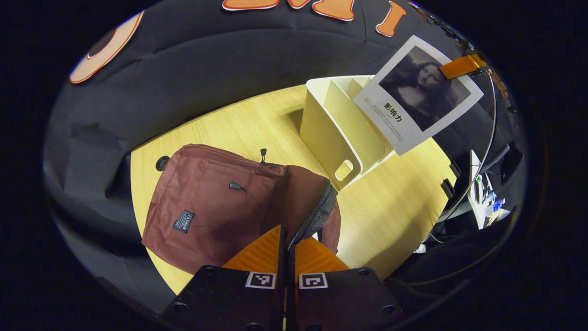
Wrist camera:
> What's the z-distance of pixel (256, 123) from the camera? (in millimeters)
The depth of pixel (256, 123) is 473 mm.
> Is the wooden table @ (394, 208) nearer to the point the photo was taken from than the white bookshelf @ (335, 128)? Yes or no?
no
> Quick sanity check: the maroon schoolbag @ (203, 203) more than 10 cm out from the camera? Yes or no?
yes
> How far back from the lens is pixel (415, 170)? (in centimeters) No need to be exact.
The range from the camera to pixel (415, 170) is 46 cm.
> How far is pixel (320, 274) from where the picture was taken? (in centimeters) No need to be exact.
The depth of pixel (320, 274) is 6 cm.
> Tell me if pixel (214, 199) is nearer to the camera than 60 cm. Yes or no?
yes
